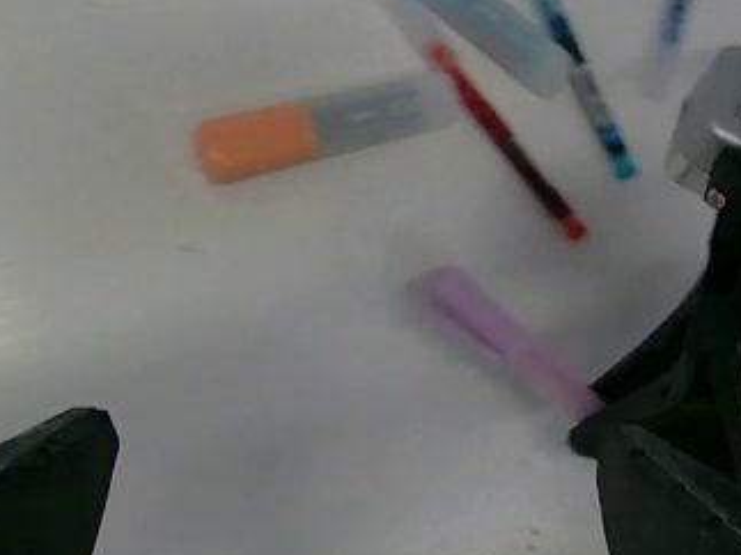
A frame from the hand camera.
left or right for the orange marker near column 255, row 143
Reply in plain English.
My answer: left.

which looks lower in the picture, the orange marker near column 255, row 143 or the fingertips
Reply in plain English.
In the picture, the fingertips appear lower than the orange marker near column 255, row 143.

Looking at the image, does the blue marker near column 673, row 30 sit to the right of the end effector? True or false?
true

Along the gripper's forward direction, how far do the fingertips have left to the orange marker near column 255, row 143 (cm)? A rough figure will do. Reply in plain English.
That'd be 20 centimeters.

